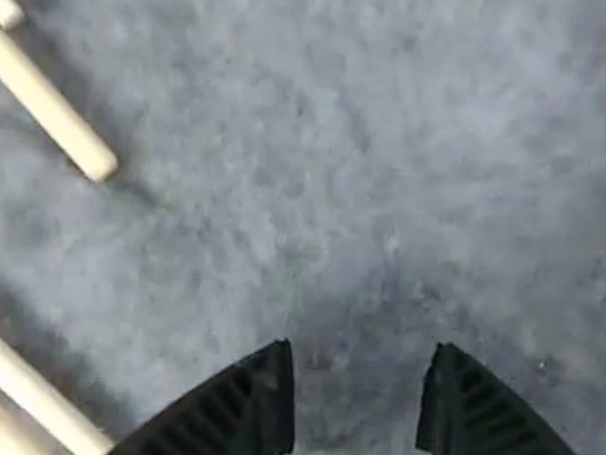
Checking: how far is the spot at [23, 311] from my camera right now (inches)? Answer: 5.2 inches
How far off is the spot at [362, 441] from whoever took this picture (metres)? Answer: 0.133 metres
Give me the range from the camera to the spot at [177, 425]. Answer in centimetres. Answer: 10.3 centimetres
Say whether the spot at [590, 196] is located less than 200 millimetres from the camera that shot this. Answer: yes
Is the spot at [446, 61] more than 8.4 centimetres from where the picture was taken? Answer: yes
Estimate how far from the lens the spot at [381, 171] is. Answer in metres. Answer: 0.132 metres
